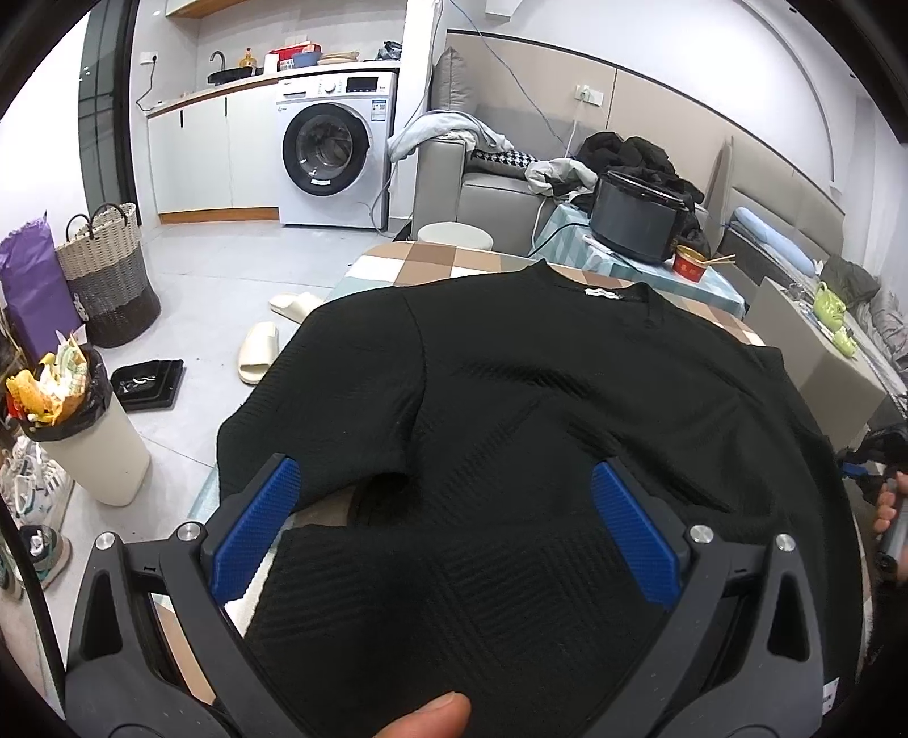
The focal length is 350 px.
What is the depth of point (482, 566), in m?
0.186
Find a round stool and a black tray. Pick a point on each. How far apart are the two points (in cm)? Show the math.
Round stool: pixel (455, 234), depth ≈ 148.0 cm
Black tray: pixel (165, 398), depth ≈ 86.6 cm
Gap across the image ≈ 116.1 cm
Depth gap = 148.0 - 86.6 = 61.4 cm
Distance = √(gap across the image² + depth gap²) = √(116.1² + 61.4²) = 131.3 cm
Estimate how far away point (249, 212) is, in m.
2.016
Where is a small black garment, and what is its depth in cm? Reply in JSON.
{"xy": [477, 398], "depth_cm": 32.4}
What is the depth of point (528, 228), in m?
1.604
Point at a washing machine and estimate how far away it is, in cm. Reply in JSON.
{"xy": [335, 118], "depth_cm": 150.5}
